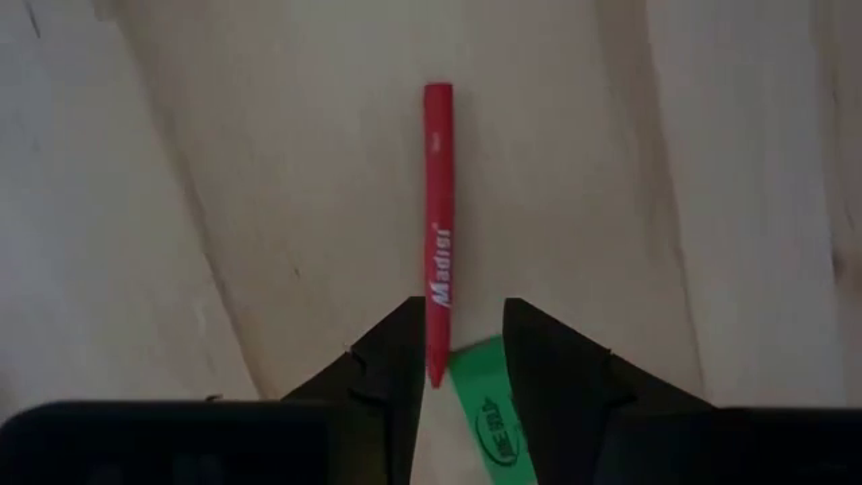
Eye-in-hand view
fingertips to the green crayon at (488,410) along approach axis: 0.7 inches
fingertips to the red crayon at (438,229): 1.2 inches
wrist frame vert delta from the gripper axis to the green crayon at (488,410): 1.7 inches down
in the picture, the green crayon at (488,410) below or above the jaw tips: below
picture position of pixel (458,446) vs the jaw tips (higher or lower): lower
